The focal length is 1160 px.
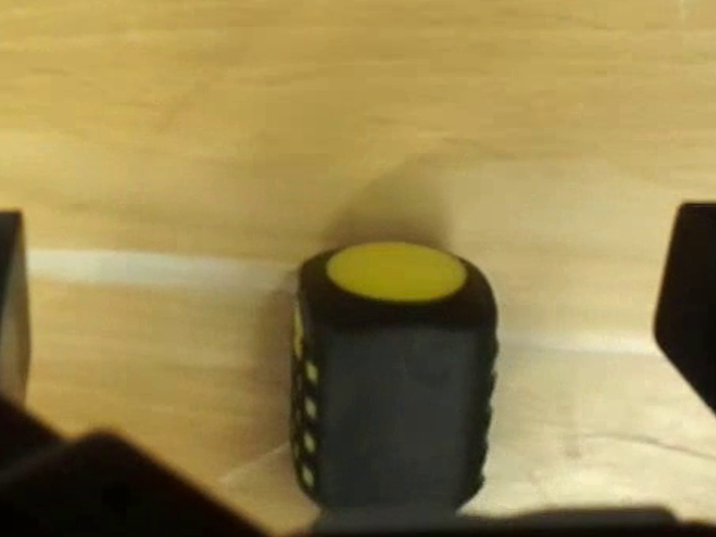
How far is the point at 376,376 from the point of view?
8.37 inches

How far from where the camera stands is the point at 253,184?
0.217 m

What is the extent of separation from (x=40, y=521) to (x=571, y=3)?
0.158m

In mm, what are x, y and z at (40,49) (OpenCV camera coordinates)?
(-57, -39, 201)

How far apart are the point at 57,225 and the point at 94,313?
20 mm

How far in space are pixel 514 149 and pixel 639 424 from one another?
0.224 feet

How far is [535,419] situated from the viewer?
9.84 inches

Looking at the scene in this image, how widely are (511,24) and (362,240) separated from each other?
4.9cm

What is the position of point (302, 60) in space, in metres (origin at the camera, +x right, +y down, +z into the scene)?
(-0.010, -0.038, 0.209)

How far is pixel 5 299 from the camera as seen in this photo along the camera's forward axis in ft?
0.410

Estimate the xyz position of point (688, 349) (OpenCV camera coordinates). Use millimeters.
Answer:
(42, 10, 160)

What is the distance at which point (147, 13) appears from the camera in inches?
7.94

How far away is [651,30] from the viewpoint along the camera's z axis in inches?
8.56

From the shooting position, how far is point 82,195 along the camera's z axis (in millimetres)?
213

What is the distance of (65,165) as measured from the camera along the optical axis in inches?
8.28

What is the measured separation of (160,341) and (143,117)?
0.156 feet

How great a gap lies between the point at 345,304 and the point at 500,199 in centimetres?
3.7

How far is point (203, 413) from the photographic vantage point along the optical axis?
23.8cm
